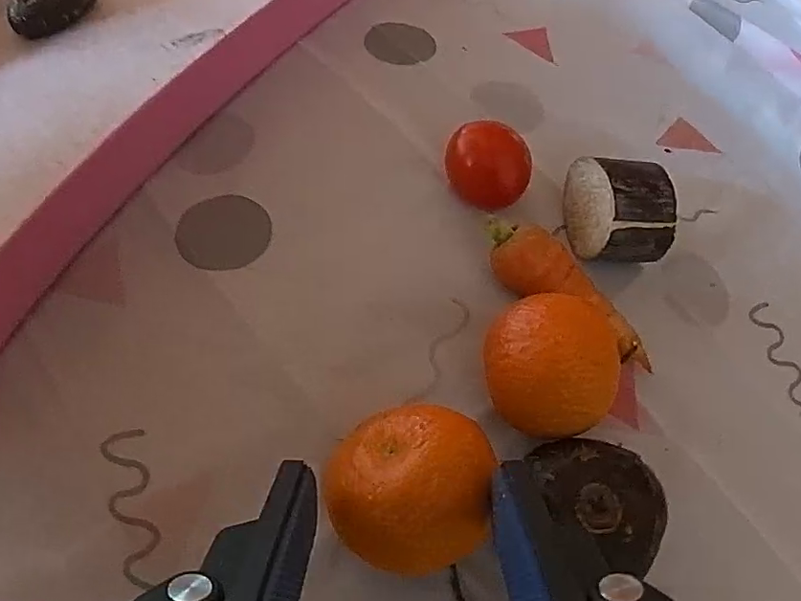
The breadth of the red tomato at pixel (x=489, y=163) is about 2.8 centimeters.
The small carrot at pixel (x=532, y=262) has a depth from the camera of 17.0 centimeters.
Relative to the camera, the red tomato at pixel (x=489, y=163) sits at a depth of 18.3 centimeters.
